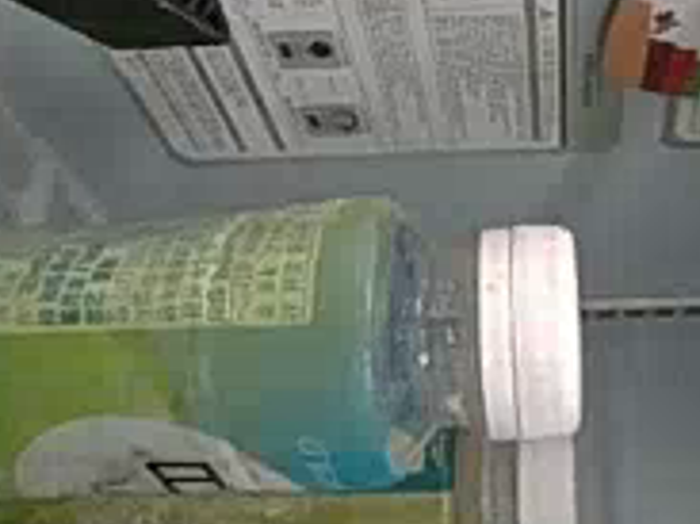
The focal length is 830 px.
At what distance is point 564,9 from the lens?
23.9cm

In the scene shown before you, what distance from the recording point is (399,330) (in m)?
0.14

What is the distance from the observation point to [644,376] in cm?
40.6

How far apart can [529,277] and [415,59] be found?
0.14 meters

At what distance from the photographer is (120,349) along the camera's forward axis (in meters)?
0.14

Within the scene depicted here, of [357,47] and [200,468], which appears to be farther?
[357,47]

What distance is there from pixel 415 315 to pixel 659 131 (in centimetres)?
17.4

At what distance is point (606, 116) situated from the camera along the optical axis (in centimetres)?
27.6

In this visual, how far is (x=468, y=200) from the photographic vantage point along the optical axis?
1.079ft

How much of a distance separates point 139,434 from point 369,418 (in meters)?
0.04

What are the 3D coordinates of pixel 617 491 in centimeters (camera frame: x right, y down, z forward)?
(13.0, 11.2, 38.6)

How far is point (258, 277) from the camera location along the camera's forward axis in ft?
0.46

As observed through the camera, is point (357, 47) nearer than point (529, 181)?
Yes

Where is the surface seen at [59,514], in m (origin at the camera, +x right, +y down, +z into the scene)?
(-0.079, 0.071, 0.254)

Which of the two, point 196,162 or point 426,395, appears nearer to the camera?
point 426,395

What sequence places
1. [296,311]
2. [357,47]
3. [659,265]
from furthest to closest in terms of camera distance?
[659,265] > [357,47] > [296,311]

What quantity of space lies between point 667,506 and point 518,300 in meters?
0.29

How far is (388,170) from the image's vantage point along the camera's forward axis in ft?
1.04

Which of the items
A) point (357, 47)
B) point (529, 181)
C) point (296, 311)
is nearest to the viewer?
point (296, 311)

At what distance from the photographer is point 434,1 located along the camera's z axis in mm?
245

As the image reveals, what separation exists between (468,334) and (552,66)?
0.480 feet

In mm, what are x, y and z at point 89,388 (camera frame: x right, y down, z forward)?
(-40, 21, 145)

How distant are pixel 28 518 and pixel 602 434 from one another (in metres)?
0.26
